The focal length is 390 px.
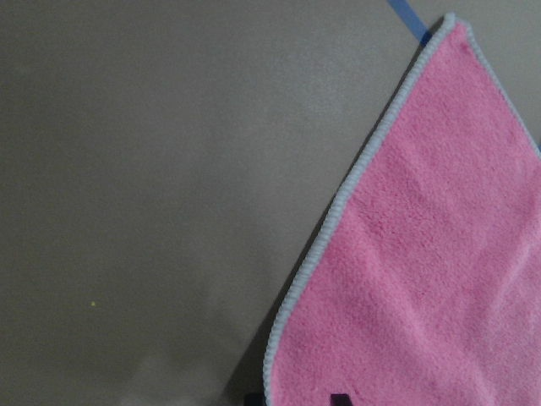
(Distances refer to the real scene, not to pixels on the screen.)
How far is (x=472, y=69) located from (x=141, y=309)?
22.4 centimetres

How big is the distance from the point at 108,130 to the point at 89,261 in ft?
0.151

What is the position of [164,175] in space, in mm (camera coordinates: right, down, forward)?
(-40, -11, 147)

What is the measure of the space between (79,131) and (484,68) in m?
0.228

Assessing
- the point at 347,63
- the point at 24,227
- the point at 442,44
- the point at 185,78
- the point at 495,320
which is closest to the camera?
the point at 24,227

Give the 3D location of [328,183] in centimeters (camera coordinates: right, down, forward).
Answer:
(2.7, -1.0, 18.4)

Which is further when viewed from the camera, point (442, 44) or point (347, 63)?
point (442, 44)

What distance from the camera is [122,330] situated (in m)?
0.141

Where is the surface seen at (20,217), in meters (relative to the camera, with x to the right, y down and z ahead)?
(-0.080, 0.004, 0.125)

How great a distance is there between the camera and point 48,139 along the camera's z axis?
0.128 m

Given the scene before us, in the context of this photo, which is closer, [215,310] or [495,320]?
[215,310]

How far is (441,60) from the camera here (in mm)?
218

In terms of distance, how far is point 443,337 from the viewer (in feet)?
0.729

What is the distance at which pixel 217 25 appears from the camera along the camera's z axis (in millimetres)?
155

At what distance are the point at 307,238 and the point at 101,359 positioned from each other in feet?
0.313

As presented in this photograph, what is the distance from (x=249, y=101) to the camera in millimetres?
163

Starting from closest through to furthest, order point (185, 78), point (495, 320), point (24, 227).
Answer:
point (24, 227) < point (185, 78) < point (495, 320)

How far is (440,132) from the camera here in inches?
8.65

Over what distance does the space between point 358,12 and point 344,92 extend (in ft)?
0.133

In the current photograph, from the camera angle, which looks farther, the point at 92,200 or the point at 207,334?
the point at 207,334

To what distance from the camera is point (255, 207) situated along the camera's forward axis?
0.166 meters

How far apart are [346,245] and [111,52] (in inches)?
5.08

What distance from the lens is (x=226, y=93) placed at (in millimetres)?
158
